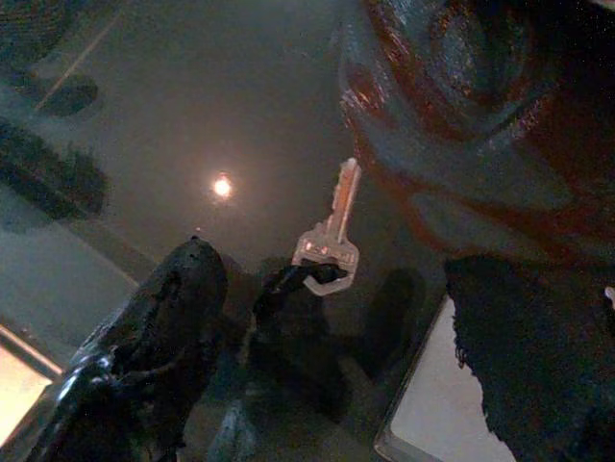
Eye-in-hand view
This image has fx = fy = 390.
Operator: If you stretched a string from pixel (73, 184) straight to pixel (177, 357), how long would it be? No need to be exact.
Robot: 0.09 meters
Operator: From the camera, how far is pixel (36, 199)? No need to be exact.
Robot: 0.13 meters
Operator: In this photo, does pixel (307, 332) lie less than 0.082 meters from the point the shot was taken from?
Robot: No
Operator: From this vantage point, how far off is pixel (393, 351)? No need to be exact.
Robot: 0.12 meters
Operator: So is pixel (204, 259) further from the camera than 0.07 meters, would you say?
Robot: Yes
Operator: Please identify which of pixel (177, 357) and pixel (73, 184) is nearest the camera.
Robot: Pixel (177, 357)
